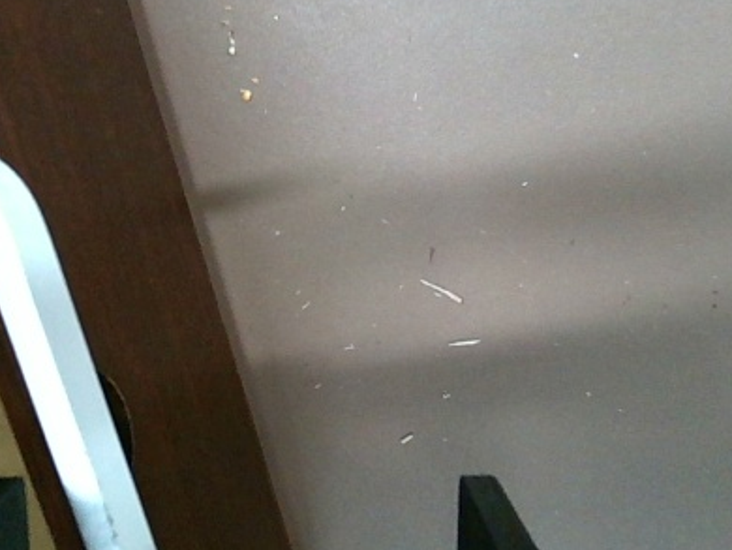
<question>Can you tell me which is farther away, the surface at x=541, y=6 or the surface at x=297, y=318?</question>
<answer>The surface at x=297, y=318.</answer>
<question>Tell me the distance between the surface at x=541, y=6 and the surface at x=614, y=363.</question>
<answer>13 cm.</answer>
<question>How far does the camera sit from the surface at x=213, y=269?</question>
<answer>29 cm.</answer>
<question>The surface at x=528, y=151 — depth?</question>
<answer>26 cm.</answer>
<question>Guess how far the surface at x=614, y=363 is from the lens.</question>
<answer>28 cm.</answer>
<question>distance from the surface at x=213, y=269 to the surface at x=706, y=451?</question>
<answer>20 cm.</answer>
